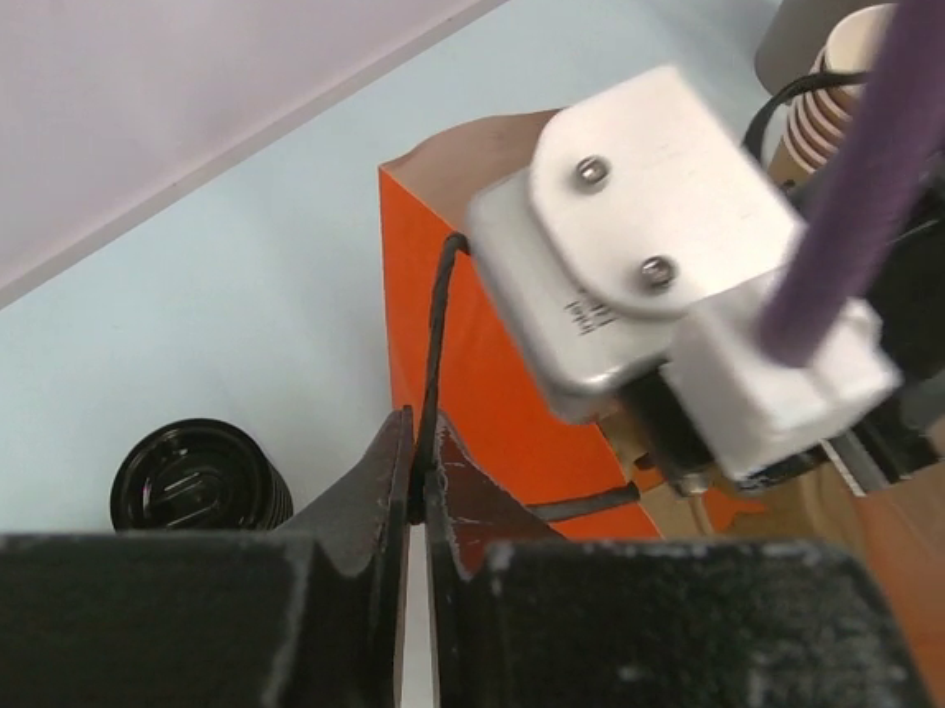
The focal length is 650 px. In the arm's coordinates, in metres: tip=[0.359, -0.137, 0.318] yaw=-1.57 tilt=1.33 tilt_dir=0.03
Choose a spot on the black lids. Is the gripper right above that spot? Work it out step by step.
Black lids: pixel (200, 478)
Going straight down, the gripper lands at: (469, 578)
Error right in the picture ≈ -0.159 m
Error up in the picture ≈ 0.052 m
Picture right, in the arm's axes = (cos(yaw), sin(yaw)) = (cos(-1.57), sin(-1.57)) = (0.001, -1.000)
Picture up, in the arm's axes = (-sin(yaw), cos(yaw)) = (1.000, 0.001)
Move = error right * picture right + error up * picture up = -0.159 * (0.001, -1.000) + 0.052 * (1.000, 0.001) = (0.052, 0.159) m
Target = tip + move = (0.359, -0.137) + (0.052, 0.159) = (0.411, 0.022) m
Length of the move = sqrt(0.052^2 + 0.159^2) = 0.167 m
Lined up (within 0.02 m)? 0.167 >= 0.02, so no
